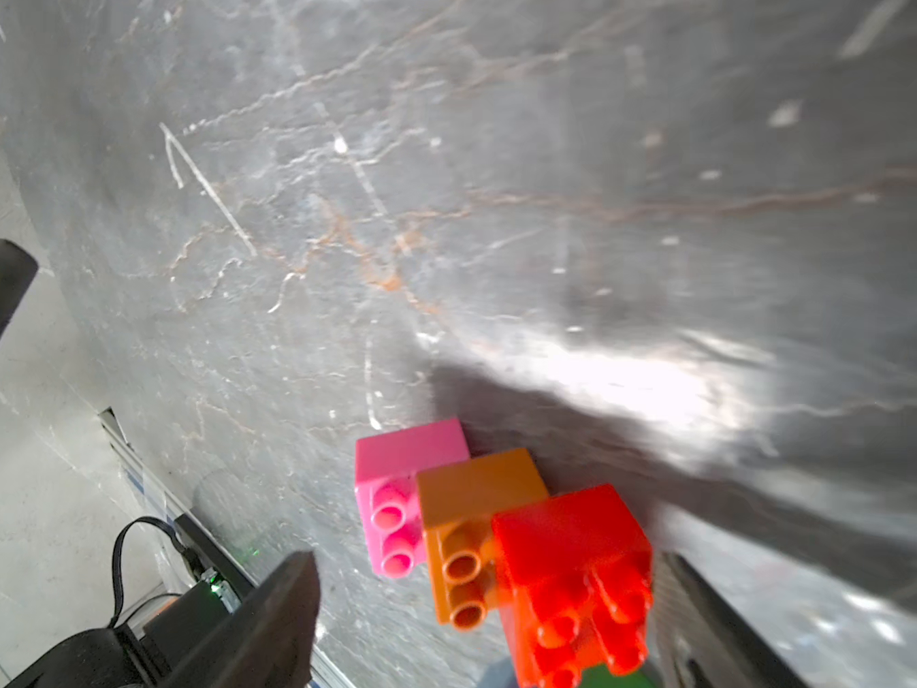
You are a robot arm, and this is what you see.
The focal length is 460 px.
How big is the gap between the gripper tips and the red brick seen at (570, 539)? The fingertips are 1.8 cm from the red brick seen at (570, 539).
